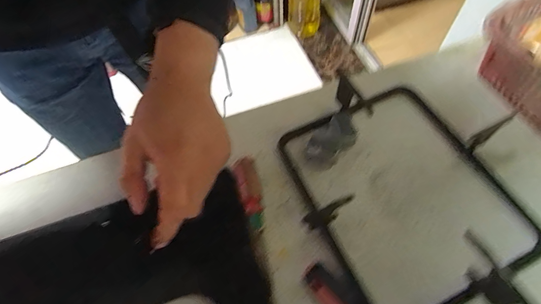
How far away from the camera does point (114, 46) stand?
47.7cm

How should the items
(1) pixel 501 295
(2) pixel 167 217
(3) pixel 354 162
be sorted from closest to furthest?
1. (2) pixel 167 217
2. (1) pixel 501 295
3. (3) pixel 354 162

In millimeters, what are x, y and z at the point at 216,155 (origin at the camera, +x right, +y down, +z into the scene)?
(-46, 2, 266)

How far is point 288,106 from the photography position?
411 millimetres

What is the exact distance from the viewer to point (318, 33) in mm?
1553

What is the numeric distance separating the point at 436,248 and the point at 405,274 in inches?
1.72

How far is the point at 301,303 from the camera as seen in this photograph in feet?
0.979

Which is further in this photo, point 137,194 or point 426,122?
point 426,122

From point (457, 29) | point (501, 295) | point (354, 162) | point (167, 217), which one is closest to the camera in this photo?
point (167, 217)

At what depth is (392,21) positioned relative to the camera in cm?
167.9

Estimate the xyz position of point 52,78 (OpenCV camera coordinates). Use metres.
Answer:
(-0.345, -0.117, 0.489)

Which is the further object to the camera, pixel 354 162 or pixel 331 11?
pixel 331 11

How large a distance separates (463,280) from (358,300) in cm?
10.0

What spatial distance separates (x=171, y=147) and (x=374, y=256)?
22.3 cm

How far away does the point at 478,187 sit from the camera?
34.4 cm

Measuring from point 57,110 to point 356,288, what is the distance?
533mm

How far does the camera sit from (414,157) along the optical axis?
0.368m

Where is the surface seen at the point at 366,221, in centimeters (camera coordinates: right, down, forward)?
(10.3, 7.3, 33.4)

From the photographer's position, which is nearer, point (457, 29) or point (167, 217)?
point (167, 217)

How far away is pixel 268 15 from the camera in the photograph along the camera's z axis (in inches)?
60.66

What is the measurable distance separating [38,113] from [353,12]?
1.357 m

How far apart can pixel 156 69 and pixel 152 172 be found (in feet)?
0.298

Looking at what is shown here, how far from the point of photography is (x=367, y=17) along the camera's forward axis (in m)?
1.368
